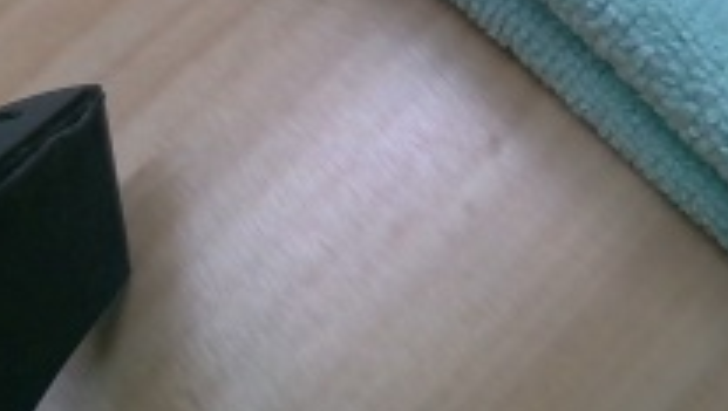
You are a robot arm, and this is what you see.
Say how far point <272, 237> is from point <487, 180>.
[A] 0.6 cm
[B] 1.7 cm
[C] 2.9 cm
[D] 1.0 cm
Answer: C
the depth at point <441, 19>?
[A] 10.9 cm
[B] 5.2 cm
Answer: A
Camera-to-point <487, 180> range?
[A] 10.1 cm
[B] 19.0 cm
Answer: A
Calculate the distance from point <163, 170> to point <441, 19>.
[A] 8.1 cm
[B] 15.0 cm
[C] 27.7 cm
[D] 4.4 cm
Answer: D
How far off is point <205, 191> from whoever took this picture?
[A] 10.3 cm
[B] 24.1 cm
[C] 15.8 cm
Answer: A
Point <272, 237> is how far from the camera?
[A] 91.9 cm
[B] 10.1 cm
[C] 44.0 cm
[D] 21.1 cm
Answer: B
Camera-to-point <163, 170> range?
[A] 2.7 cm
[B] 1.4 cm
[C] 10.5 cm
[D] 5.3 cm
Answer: C
